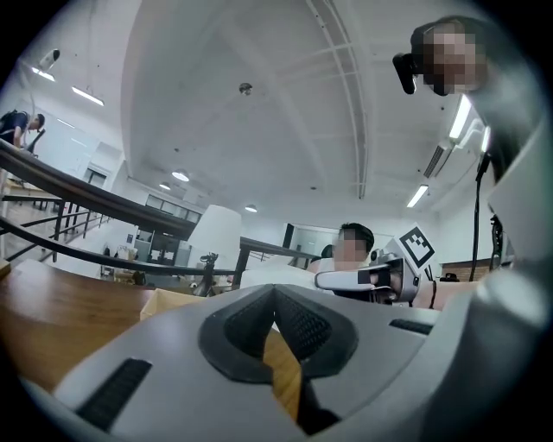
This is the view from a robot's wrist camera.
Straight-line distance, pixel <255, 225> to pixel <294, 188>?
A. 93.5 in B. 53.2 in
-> A
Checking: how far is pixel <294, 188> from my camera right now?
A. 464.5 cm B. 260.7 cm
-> A
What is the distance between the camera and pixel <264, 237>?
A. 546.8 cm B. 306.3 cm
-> A
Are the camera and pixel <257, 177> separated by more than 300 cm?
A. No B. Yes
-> B
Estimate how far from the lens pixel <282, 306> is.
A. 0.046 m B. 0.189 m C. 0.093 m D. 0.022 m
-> C
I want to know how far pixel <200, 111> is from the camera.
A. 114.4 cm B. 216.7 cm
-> B
